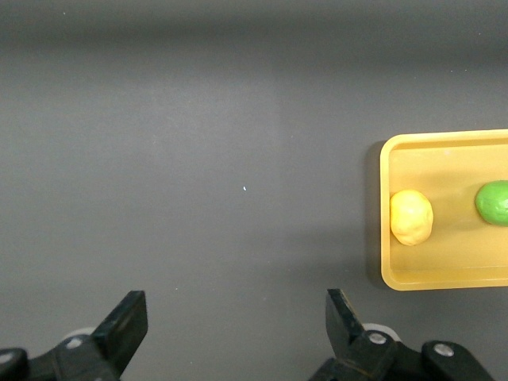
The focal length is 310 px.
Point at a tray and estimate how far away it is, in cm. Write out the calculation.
Position in the image: (447, 166)
Edges: (444, 132), (444, 288)
Span in the image = 288 - 132 = 156 px
Physical span ~ 26.4 cm
Distance = focal length * physical span / span in the image = 310 * 26.4 / 156 = 52.5 cm
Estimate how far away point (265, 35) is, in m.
0.515
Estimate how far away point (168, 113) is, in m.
0.528
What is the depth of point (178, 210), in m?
0.543
